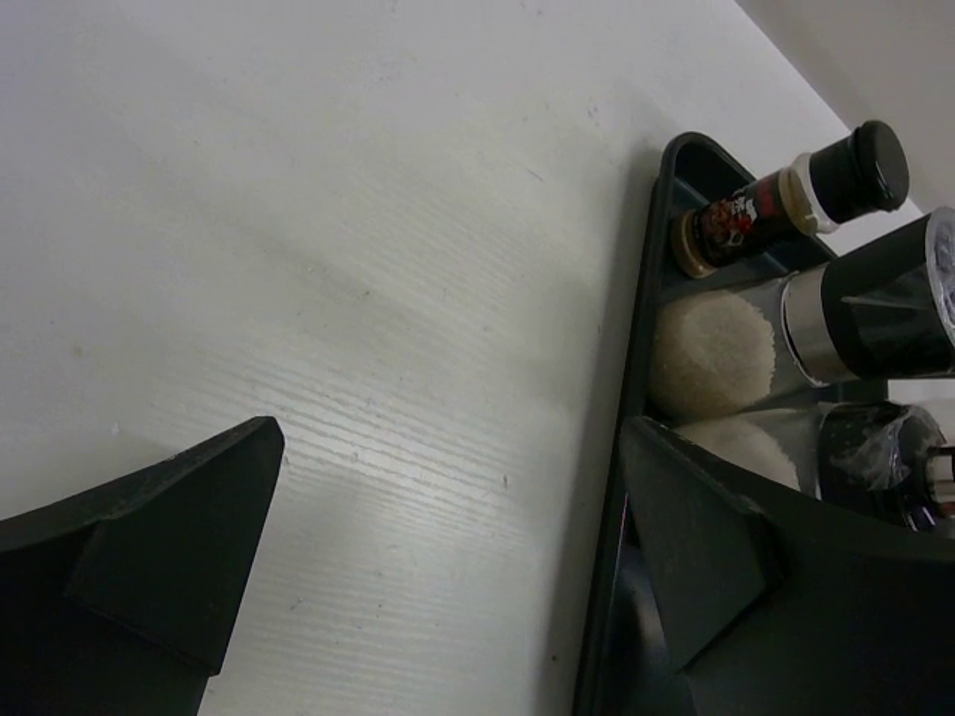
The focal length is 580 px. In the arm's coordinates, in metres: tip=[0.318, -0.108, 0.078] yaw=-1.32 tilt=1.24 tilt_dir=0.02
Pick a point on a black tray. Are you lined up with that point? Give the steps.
Black tray: pixel (624, 674)
Where the gripper would land if lowered straight down: (343, 459)
Error right in the picture ≈ 0.134 m
Error up in the picture ≈ -0.084 m
Picture right, in the arm's axes = (cos(yaw), sin(yaw)) = (cos(-1.32), sin(-1.32)) = (0.248, -0.969)
Picture up, in the arm's axes = (-sin(yaw), cos(yaw)) = (0.969, 0.248)
Move = error right · picture right + error up · picture up = 0.134 · (0.248, -0.969) + (-0.084) · (0.969, 0.248) = (-0.048, -0.151) m
Target = tip + move = (0.318, -0.108) + (-0.048, -0.151) = (0.270, -0.259) m
Distance to move = √((-0.048)² + (-0.151)²) = 0.158 m
Lined up (within 0.02 m)? 0.158 ≥ 0.02, so no
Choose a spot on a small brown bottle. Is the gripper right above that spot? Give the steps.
Small brown bottle: pixel (851, 179)
Where the gripper would land if lowered straight down: (343, 459)
Error right in the picture ≈ 0.185 m
Error up in the picture ≈ 0.125 m
Picture right, in the arm's axes = (cos(yaw), sin(yaw)) = (cos(-1.32), sin(-1.32)) = (0.248, -0.969)
Picture up, in the arm's axes = (-sin(yaw), cos(yaw)) = (0.969, 0.248)
Move = error right · picture right + error up · picture up = 0.185 · (0.248, -0.969) + 0.125 · (0.969, 0.248) = (0.167, -0.148) m
Target = tip + move = (0.318, -0.108) + (0.167, -0.148) = (0.485, -0.256) m
Distance to move = √(0.167² + (-0.148)²) = 0.223 m
Lined up (within 0.02 m)? 0.223 ≥ 0.02, so no
